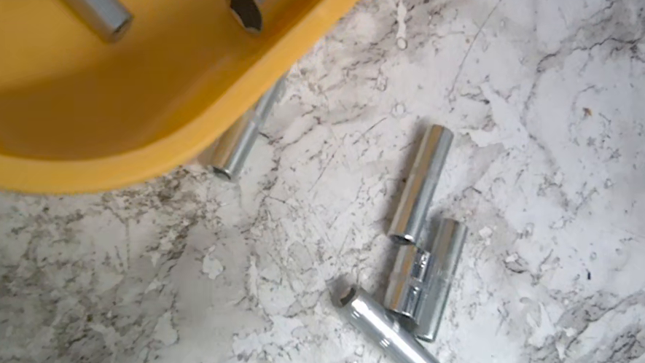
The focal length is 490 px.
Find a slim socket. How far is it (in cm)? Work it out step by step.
Position in the image: (414, 206)
Opposite edges: (401, 243), (442, 126)
Span in pixels = √((442 - 401)² + (243 - 126)²) = 124 px
Physical span ≈ 4.7 cm
Depth = focal length × physical span / span in pixels = 490 × 4.7 / 124 = 18.6 cm
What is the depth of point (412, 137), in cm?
19.6
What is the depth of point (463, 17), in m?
0.211
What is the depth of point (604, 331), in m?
0.227
